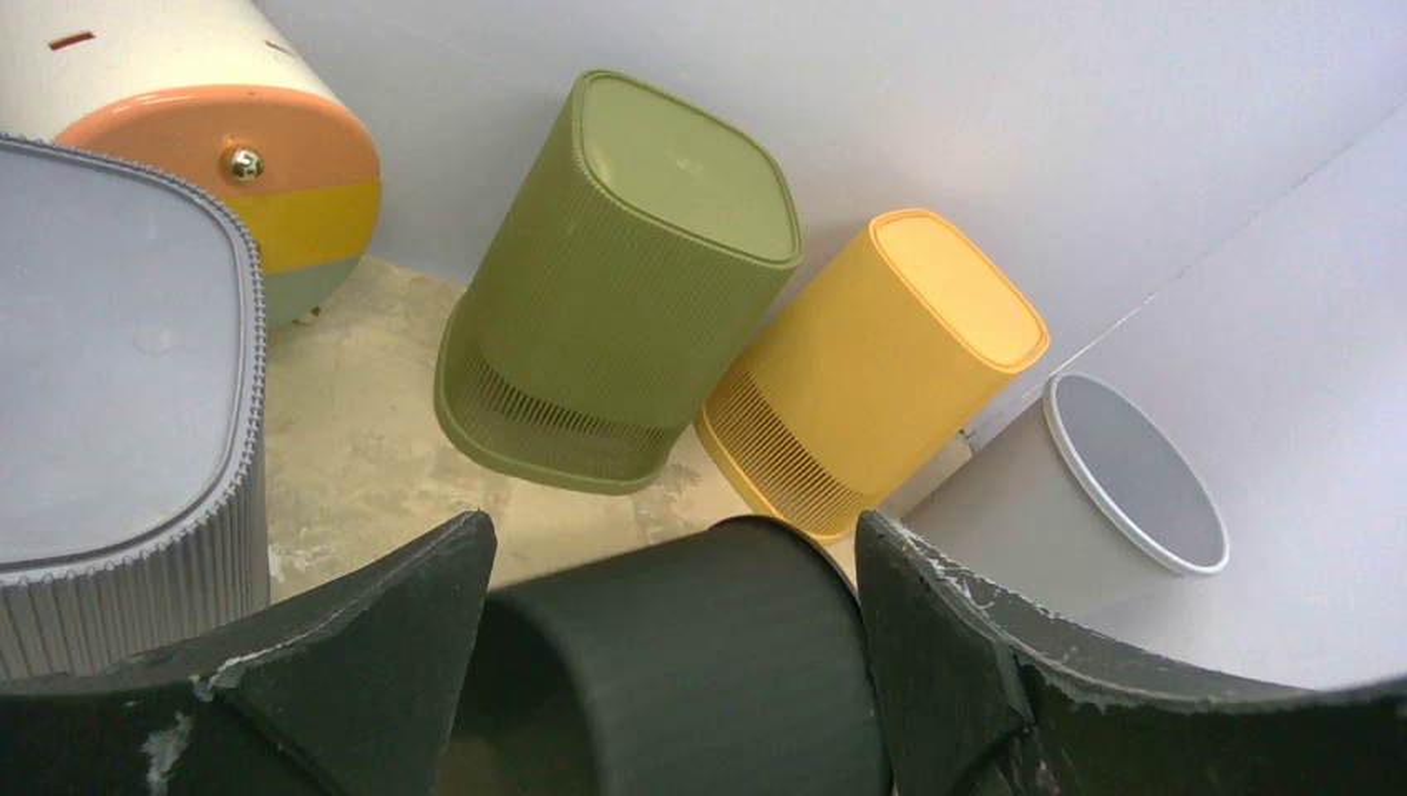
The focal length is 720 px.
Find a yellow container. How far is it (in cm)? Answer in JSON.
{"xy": [906, 335], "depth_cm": 63.8}
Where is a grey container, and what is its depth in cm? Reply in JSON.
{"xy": [133, 534], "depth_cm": 22.6}
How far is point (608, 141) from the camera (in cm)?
52.7
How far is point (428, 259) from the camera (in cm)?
76.0
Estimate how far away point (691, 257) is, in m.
0.514
